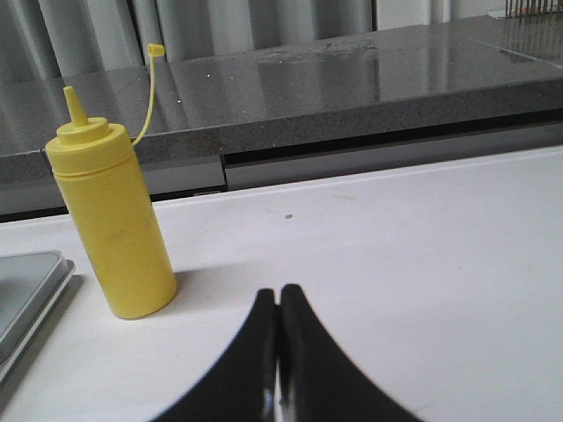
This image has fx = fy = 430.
(1) From this vantage point, how far off is pixel (399, 154)? In cm, please.
Solution: 59.1
(2) Where along the depth axis is pixel (333, 32), counting from the camera? In cm, please.
Solution: 111.6
(3) What's nearer the camera in this picture, pixel (444, 90) or pixel (193, 332)?
Solution: pixel (193, 332)
(4) Given pixel (399, 205) and pixel (380, 354), return the one farther from the camera.
Solution: pixel (399, 205)
(5) Could you estimate how far pixel (396, 368) is from the camera? In cm, please.
Solution: 30.6
(6) What is the distance between pixel (193, 332) and pixel (399, 205), measured point to point? In cm, please.
Solution: 27.3
